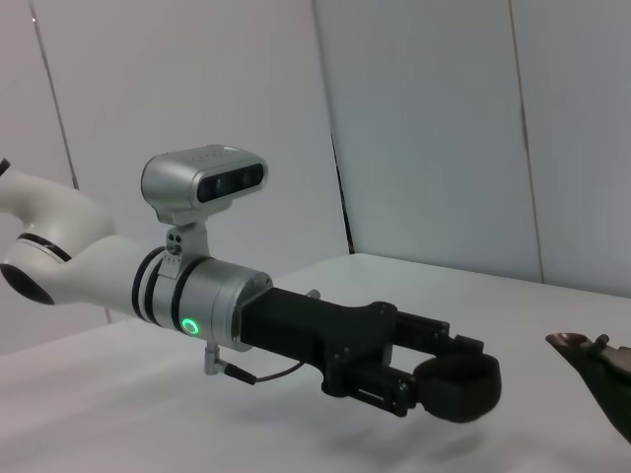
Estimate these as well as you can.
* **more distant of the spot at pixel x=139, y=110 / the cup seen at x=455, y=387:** The spot at pixel x=139, y=110
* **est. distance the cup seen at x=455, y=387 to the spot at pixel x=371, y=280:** 51 centimeters
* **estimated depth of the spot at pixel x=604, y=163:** 57 centimeters
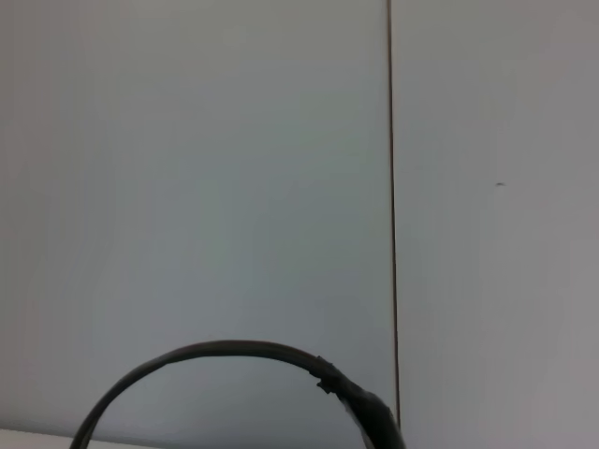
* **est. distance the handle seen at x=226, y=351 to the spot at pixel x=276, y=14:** 26 centimeters
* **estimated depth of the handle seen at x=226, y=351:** 45 centimeters
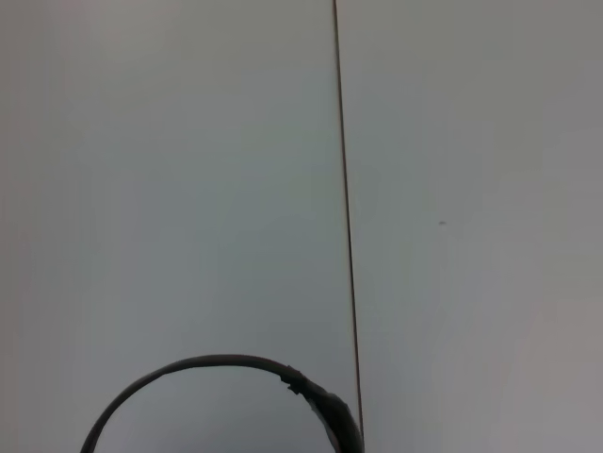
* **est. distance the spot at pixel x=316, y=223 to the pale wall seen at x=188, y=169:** 12 centimeters
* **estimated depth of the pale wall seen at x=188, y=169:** 48 centimeters
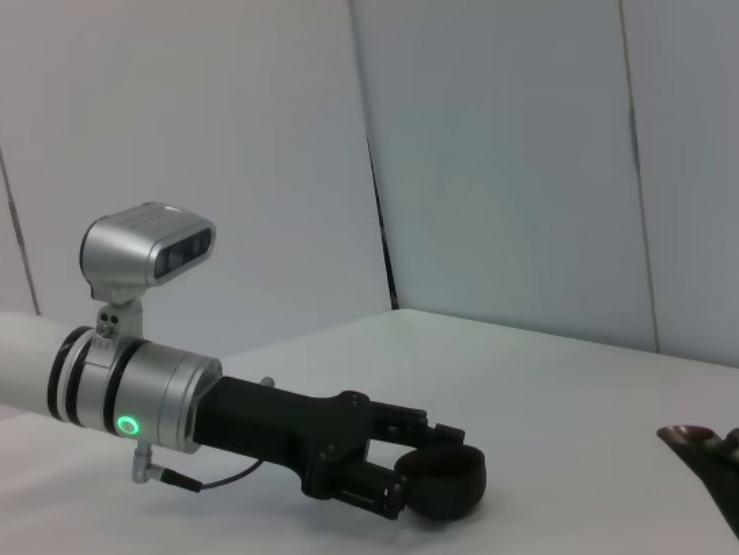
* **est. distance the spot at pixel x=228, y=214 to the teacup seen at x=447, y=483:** 52 centimeters
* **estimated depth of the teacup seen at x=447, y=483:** 44 centimeters
